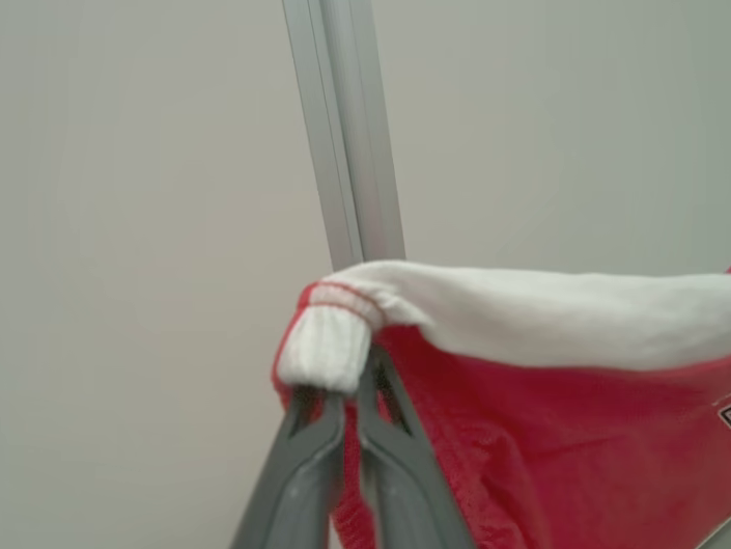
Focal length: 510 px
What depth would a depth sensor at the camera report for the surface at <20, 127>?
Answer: approx. 23.1 cm
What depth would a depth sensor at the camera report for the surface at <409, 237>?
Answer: approx. 38.8 cm
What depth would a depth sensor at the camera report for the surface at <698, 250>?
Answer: approx. 60.7 cm
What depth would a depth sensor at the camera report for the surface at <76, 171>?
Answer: approx. 24.7 cm
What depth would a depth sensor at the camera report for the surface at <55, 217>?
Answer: approx. 24.4 cm
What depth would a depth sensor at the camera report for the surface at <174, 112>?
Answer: approx. 27.2 cm
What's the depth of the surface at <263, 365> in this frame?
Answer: approx. 32.1 cm
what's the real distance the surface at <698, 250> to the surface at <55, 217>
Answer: approx. 65.3 cm
